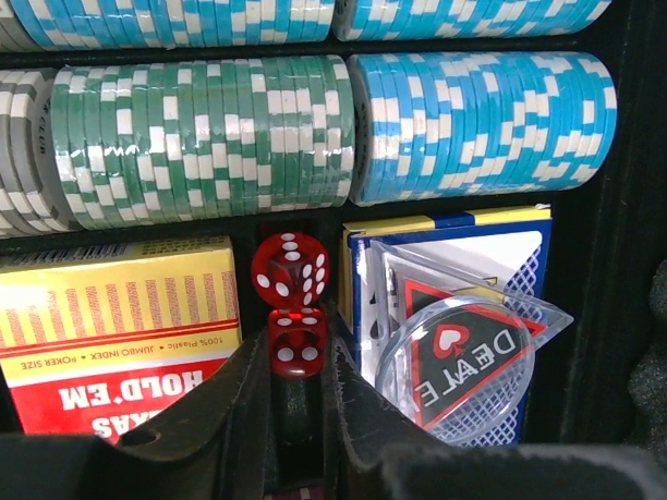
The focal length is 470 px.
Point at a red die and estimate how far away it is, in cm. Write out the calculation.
Location: (295, 326)
Endpoints: (297, 312), (300, 377)
Size in pixels = √((300 - 297)² + (377 - 312)²) = 65 px
Physical size ≈ 2.0 cm
Distance = focal length · physical size / size in pixels = 470 · 2.0 / 65 = 14.5 cm
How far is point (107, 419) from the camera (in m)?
0.138
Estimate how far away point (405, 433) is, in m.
0.075
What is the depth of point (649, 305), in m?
0.150
